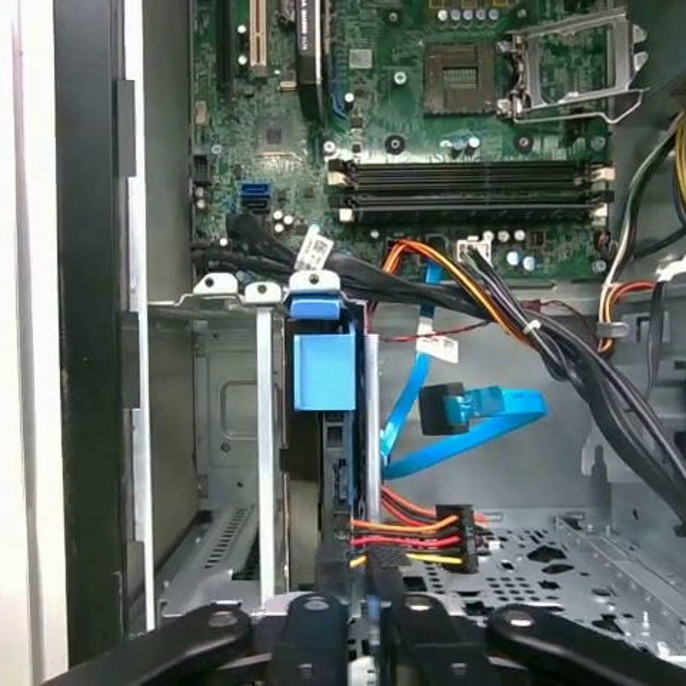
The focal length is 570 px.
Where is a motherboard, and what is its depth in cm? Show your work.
Location: (356, 120)
Edges: (193, 140), (608, 140)
Size in the image = 608 - 193 = 415 px
Actual size: about 24.1 cm
Depth = focal length * actual size / size in the image = 570 * 24.1 / 415 = 33.1 cm
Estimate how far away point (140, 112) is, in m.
0.18
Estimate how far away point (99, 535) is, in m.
0.18
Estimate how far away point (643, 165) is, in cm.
32.1
